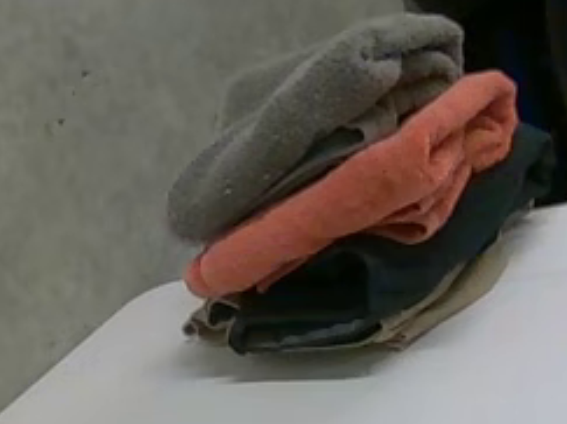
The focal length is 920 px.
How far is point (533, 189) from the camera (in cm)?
68.2
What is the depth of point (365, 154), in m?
0.561
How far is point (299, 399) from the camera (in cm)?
62.1
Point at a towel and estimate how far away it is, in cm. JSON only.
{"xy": [397, 189], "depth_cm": 55.7}
